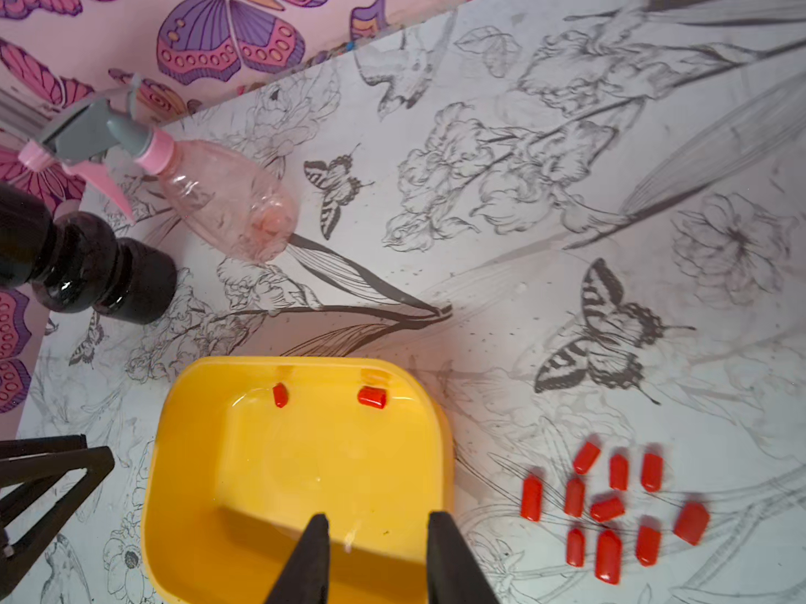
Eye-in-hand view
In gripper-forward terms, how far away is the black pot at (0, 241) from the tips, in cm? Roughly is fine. 25 cm.
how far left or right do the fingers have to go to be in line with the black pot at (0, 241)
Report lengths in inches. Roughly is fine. 13 in to the left.
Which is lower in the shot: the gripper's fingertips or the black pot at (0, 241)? The gripper's fingertips.
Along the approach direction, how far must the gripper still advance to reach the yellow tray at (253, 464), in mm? 185 mm.
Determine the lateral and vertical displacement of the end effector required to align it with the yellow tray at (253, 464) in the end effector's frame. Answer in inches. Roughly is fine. 5 in to the left, then 7 in down.
